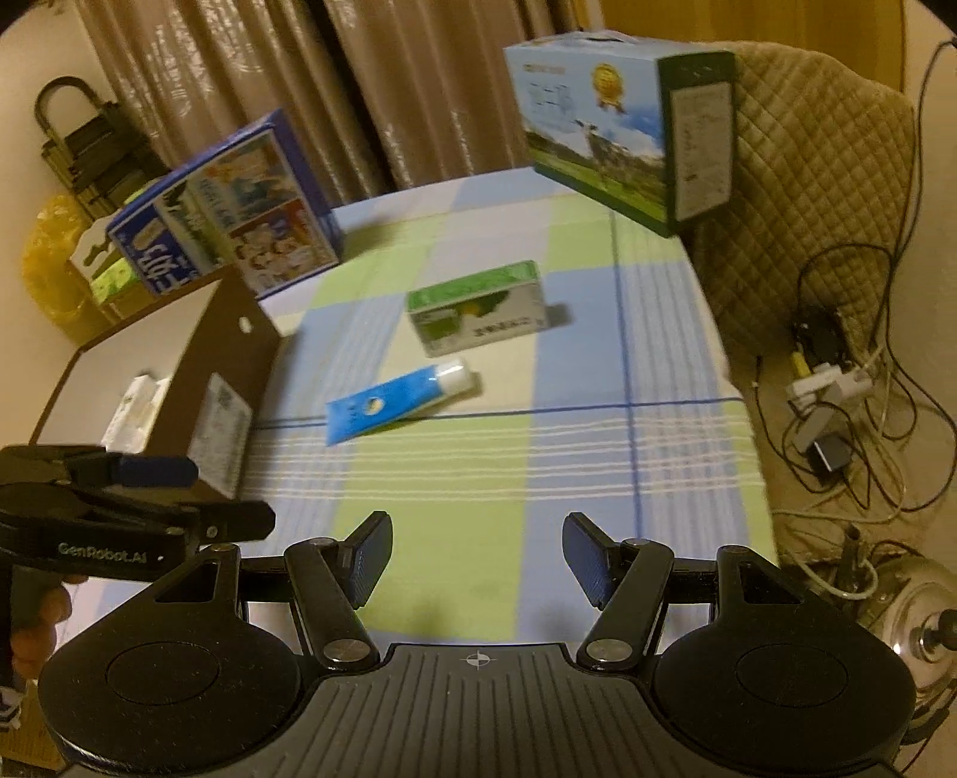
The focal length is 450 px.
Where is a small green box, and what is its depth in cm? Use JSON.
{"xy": [500, 303], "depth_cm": 36.6}
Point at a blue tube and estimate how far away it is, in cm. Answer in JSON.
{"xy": [377, 406], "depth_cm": 37.9}
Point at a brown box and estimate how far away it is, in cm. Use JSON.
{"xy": [207, 336], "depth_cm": 35.8}
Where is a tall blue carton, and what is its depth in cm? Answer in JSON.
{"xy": [626, 119], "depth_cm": 36.0}
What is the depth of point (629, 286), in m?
0.398
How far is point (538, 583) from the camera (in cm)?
26.2
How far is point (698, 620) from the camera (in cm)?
20.0
